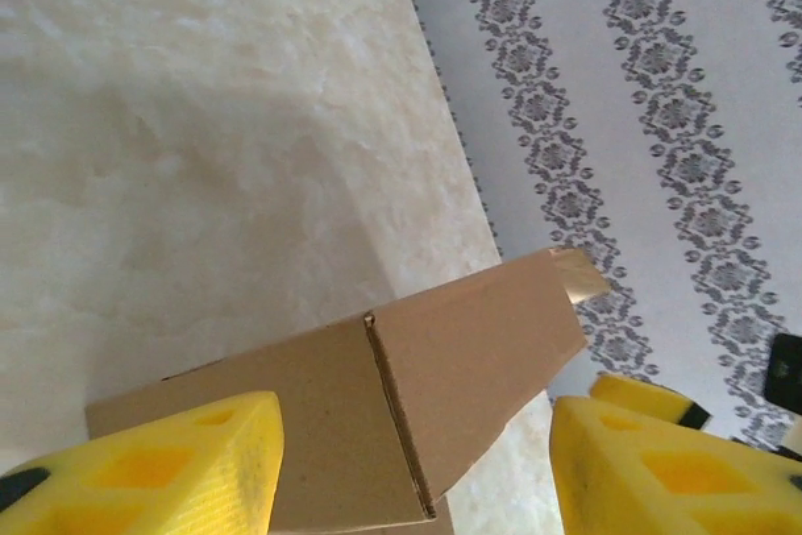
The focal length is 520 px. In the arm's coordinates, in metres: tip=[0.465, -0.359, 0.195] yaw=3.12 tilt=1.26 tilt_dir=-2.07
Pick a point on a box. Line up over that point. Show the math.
Box: pixel (399, 392)
Going straight down, the gripper lands at: (5, 477)
Gap right in the picture ≈ 0.023 m
Gap up in the picture ≈ 0.013 m
Picture right, in the arm's axes = (cos(yaw), sin(yaw)) = (cos(3.12), sin(3.12)) = (-1.000, 0.022)
Picture up, in the arm's axes = (-sin(yaw), cos(yaw)) = (-0.022, -1.000)
Move = gap right · picture right + gap up · picture up = 0.023 · (-1.000, 0.022) + 0.013 · (-0.022, -1.000) = (-0.023, -0.012) m
Target = tip + move = (0.465, -0.359) + (-0.023, -0.012) = (0.442, -0.371) m
Distance to move = √((-0.023)² + (-0.012)²) = 0.026 m
Lined up already (within 0.02 m)? 0.026 ≥ 0.02, so no
